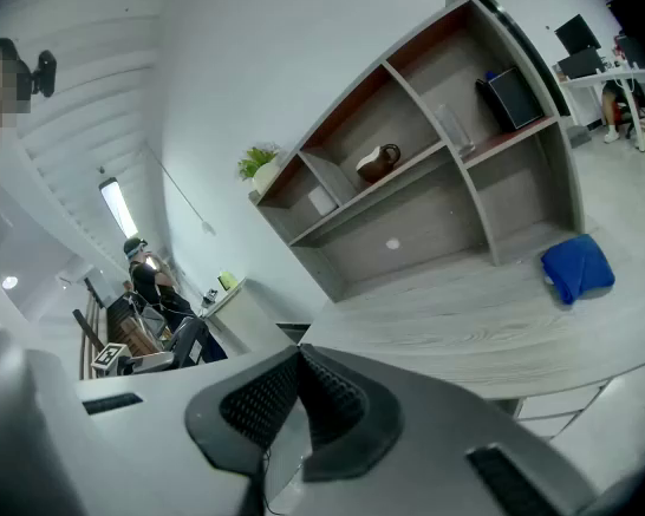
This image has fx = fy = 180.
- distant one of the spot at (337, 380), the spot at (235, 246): the spot at (235, 246)
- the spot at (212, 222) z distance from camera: 52.8 inches
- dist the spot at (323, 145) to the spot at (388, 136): 8.2 inches
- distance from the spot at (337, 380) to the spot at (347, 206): 18.6 inches
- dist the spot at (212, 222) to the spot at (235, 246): 12.2 inches
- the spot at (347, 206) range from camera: 19.5 inches
